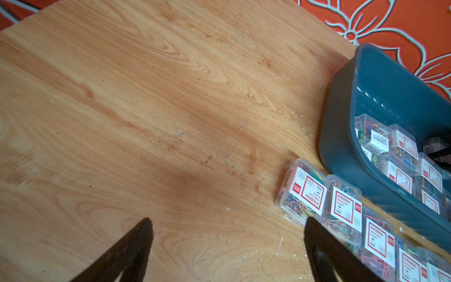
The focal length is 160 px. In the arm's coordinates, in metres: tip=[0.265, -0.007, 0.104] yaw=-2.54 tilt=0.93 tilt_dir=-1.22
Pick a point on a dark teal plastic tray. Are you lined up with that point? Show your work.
Dark teal plastic tray: at (375, 87)
Going straight down, the gripper lands at: (202, 219)
Error right in the image ~ 0.334 m
Error up in the image ~ 0.225 m
Image right, in the arm's axes = (cos(yaw), sin(yaw)) = (cos(-2.54), sin(-2.54)) = (-0.824, -0.566)
Image up, in the arm's axes = (-sin(yaw), cos(yaw)) = (0.566, -0.824)
Move = error right * image right + error up * image up = 0.334 * (-0.824, -0.566) + 0.225 * (0.566, -0.824) = (-0.148, -0.374) m
Target = tip + move = (0.265, -0.007) + (-0.148, -0.374) = (0.117, -0.381) m
Distance to move = sqrt((-0.148)**2 + (-0.374)**2) = 0.402 m
Lined up (within 0.02 m)? 0.402 >= 0.02, so no
